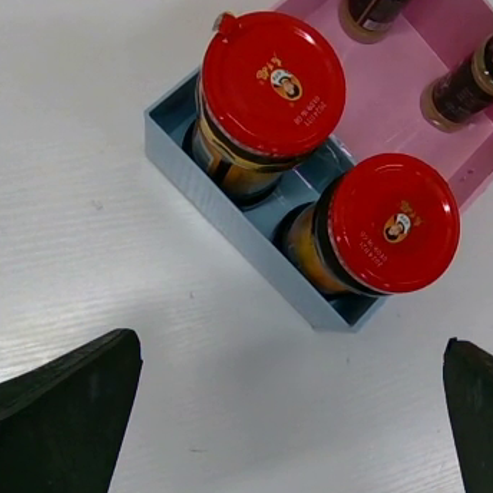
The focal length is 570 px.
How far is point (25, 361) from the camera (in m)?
0.333
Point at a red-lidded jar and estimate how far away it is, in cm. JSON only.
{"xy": [271, 93], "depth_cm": 24.5}
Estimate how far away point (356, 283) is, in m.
0.268
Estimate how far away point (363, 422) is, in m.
0.392
